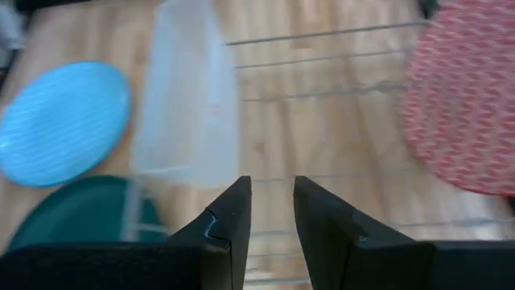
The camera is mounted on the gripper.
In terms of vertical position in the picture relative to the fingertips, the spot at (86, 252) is further down.
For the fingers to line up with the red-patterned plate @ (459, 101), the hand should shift 203 mm to the right.
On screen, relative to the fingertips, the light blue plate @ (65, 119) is higher.
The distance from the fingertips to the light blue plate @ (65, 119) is 435 mm.
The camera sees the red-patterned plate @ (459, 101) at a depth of 273 mm.
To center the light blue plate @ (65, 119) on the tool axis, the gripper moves 311 mm to the left and 53 mm down.
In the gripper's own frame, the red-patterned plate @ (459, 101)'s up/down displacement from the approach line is 1 mm up.
